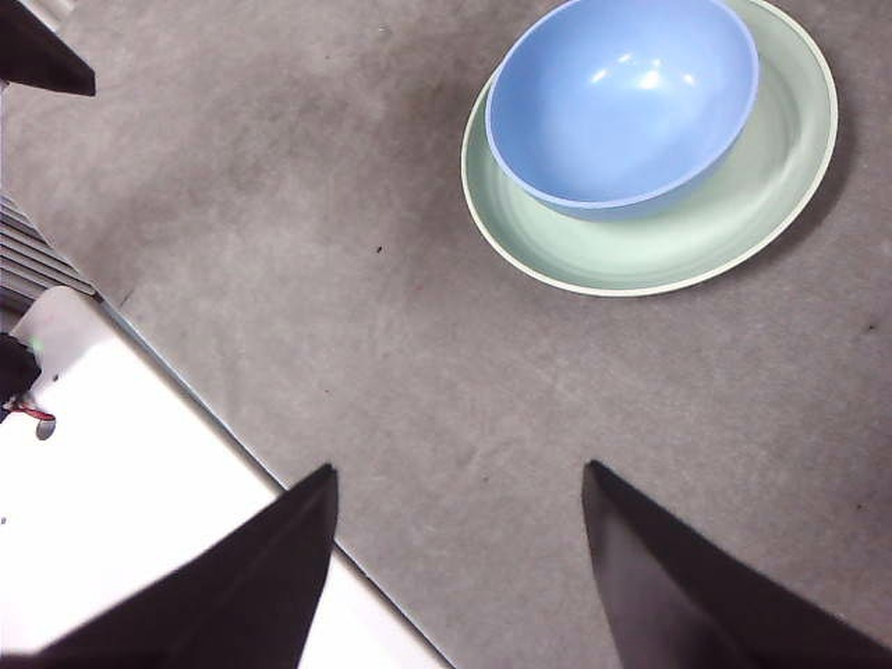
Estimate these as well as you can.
how far from the green plate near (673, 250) are the gripper tips right now
(A) 403 mm (B) 158 mm (C) 253 mm
C

For the fingers to point straight at the blue bowl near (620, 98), how much horizontal and vertical travel is needed?
(A) 97 mm right / 66 mm down (B) 97 mm right / 66 mm up (C) 97 mm left / 66 mm up (D) 97 mm left / 66 mm down
B

How far is the blue bowl in front of your fingers, counting only the direction they point?
(A) 294 mm (B) 155 mm (C) 559 mm
A

